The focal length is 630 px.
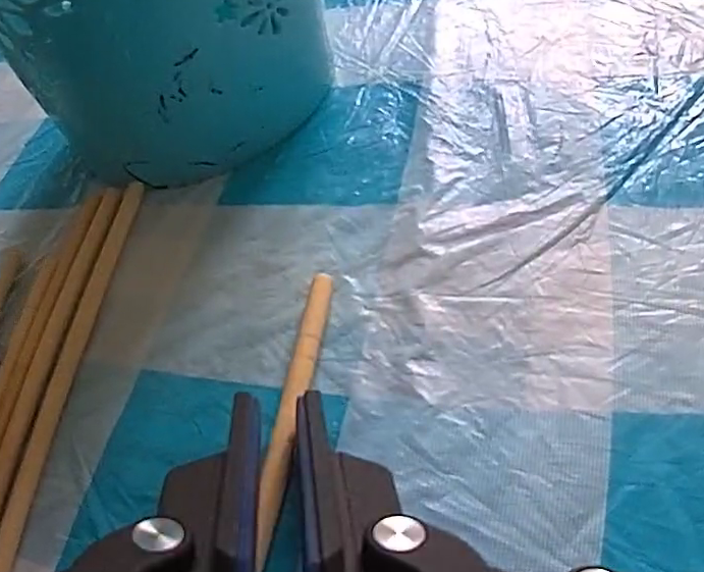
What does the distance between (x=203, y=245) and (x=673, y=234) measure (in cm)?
12.6

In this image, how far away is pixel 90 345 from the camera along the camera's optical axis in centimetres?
16.0

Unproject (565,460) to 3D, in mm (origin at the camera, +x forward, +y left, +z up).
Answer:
(114, -42, -34)

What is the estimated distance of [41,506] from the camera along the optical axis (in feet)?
0.429

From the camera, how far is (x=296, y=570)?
112 millimetres

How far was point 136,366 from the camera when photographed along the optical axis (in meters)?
0.152

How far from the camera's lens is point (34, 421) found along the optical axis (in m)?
0.146

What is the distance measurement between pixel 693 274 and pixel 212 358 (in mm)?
117

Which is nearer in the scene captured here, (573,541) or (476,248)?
(573,541)

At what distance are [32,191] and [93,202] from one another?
4.0 centimetres

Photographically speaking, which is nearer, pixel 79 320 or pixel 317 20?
pixel 79 320

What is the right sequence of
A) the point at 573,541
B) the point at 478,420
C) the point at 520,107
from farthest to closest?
the point at 520,107 → the point at 478,420 → the point at 573,541

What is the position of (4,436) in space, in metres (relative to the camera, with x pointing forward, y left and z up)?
(0.142, 0.089, -0.041)

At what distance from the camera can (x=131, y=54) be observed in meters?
0.150

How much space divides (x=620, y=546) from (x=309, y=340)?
0.082 m

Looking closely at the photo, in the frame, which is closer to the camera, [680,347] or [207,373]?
[680,347]

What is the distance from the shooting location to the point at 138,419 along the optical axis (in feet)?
0.467

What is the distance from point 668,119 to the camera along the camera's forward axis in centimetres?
16.1

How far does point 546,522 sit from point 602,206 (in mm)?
81

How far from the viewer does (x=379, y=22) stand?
0.742ft

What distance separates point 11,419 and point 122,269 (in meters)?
0.055

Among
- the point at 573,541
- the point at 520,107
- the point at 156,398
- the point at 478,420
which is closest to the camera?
the point at 573,541

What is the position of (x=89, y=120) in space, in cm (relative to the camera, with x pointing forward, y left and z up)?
(17.0, 7.8, 4.9)
